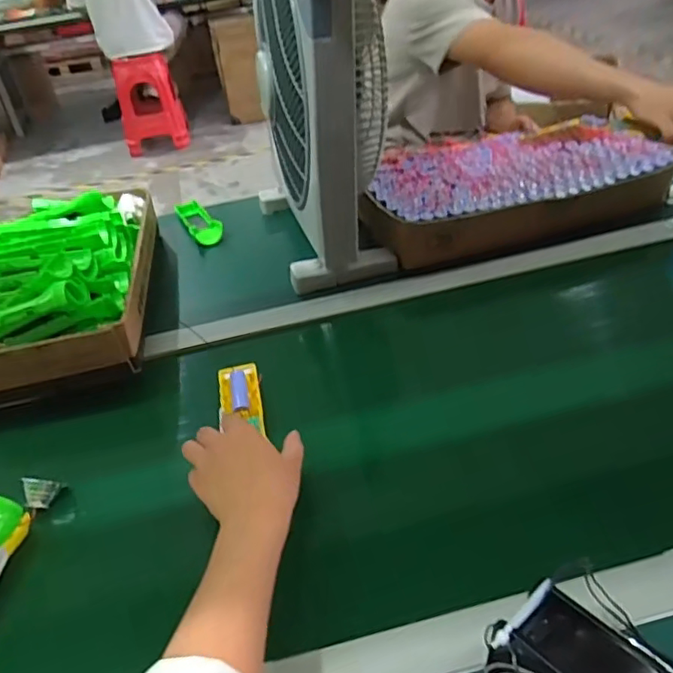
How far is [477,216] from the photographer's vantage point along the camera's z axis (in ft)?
2.54

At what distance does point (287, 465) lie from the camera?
0.48 metres

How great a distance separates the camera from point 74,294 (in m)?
0.65

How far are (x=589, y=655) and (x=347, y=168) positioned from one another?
0.55 meters

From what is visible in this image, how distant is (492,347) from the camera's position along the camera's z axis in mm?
941

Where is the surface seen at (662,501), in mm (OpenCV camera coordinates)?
(456, 233, 820)

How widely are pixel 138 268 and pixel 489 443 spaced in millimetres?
630

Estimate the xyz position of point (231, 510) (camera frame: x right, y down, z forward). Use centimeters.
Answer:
(-8.0, 13.2, 43.0)

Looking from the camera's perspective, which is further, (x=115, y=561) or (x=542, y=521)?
(x=542, y=521)

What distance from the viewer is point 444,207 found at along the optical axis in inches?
30.82

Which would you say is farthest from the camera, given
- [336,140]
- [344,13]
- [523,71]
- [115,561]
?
[523,71]

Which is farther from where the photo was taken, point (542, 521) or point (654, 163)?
point (542, 521)

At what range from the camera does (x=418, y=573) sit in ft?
3.13

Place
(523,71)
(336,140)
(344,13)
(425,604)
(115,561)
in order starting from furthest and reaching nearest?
1. (523,71)
2. (425,604)
3. (115,561)
4. (336,140)
5. (344,13)

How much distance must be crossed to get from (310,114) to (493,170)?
329mm

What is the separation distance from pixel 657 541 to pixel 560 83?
76.0 cm

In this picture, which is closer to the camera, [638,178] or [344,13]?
[344,13]

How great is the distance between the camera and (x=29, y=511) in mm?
517

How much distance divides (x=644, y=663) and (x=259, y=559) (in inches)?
9.12

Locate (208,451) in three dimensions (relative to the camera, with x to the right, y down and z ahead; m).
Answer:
(-0.108, 0.098, 0.482)

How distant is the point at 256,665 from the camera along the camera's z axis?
1.090ft

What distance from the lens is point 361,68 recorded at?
2.418 ft

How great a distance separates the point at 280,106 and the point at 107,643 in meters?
0.76
